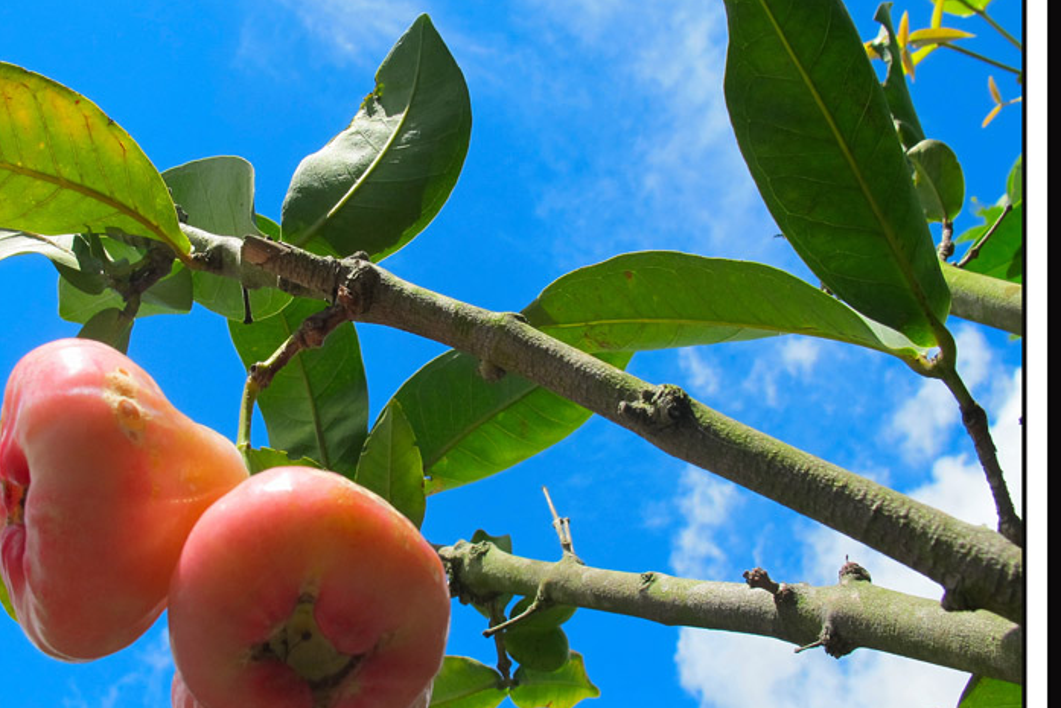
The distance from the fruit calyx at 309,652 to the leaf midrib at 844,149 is 5.1 inches.
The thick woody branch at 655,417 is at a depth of 8.1 inches.
